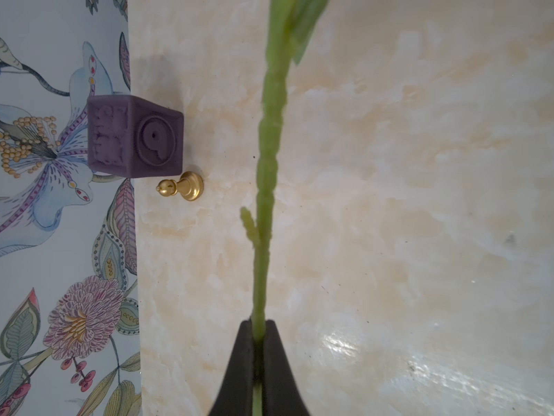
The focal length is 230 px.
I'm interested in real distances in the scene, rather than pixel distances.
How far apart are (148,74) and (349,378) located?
306 millimetres

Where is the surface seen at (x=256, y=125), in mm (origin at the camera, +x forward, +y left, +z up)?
(181, 17, 61)

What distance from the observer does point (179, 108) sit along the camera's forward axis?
209 mm

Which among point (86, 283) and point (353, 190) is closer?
point (353, 190)

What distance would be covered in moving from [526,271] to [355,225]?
0.284 ft

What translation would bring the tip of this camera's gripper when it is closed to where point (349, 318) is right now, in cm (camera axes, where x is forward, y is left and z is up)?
(7.8, -5.9, -2.6)

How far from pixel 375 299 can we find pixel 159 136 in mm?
202

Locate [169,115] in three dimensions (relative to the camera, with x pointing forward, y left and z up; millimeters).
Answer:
(193, 93, 75)

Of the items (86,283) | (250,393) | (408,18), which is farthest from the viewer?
(86,283)

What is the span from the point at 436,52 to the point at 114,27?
0.347 m

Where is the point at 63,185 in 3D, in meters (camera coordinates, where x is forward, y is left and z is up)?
(0.240, 0.237, 0.023)

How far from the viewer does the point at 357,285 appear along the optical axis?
16.9cm

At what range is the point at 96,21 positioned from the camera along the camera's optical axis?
0.833 feet

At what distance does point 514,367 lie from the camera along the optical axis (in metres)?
0.143

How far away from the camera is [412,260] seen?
0.154 metres

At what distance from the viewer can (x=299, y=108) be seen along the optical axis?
168 mm

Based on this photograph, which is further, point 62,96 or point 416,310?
point 62,96

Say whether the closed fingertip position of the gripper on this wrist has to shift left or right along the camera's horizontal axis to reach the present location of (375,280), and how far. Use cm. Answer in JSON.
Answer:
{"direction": "right", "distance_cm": 7.3}

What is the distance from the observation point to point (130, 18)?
221mm

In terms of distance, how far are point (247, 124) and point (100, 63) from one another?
228mm

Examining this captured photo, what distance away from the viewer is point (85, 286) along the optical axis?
26.7 cm

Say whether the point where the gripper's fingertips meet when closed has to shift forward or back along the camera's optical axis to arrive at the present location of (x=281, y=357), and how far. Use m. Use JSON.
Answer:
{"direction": "back", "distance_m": 0.022}

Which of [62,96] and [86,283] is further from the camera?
[86,283]

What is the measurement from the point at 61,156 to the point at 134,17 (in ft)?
0.518

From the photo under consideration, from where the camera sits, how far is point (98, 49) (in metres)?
0.258

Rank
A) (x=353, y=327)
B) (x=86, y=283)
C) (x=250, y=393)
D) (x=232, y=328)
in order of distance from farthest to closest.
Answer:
(x=86, y=283), (x=232, y=328), (x=353, y=327), (x=250, y=393)

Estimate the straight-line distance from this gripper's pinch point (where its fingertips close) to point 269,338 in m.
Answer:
0.016
